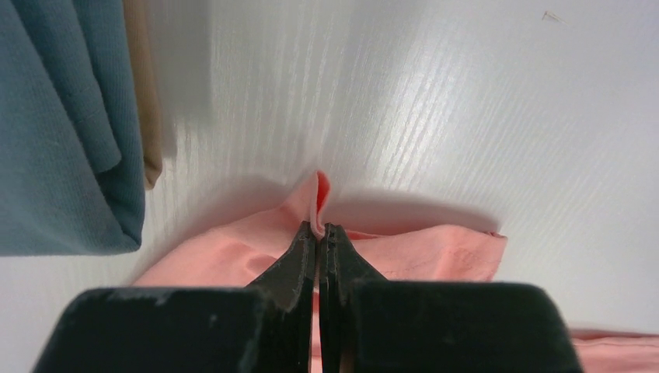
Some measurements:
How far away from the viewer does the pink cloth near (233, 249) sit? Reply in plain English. The range from the camera to the pink cloth near (233, 249) is 168mm.
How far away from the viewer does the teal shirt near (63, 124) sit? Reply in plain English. The range from the camera to the teal shirt near (63, 124) is 77mm.
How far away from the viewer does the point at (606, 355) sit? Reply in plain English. The range from the camera to the point at (606, 355) is 260mm.
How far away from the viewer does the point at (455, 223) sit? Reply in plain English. The range from the camera to the point at (455, 223) is 179mm.
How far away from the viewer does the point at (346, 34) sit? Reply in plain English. The range from the camera to the point at (346, 34) is 124mm.
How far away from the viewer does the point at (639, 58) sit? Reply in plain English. The range from the camera to the point at (639, 58) is 137mm.
